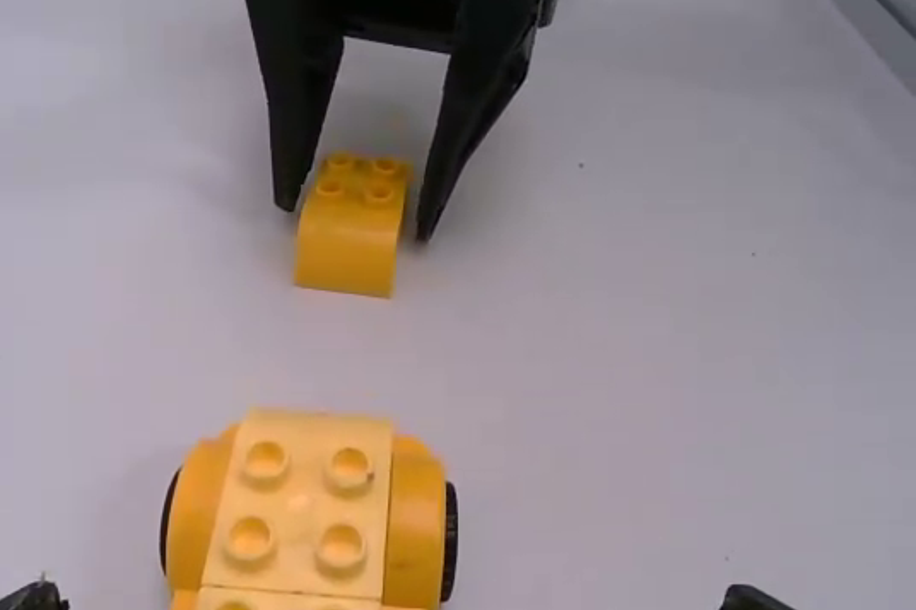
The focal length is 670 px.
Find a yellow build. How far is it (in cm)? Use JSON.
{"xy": [310, 525], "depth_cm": 12.3}
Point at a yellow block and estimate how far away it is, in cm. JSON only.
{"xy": [352, 214], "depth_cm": 20.9}
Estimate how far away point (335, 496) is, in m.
0.127
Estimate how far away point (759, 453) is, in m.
0.185
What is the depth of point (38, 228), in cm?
23.0
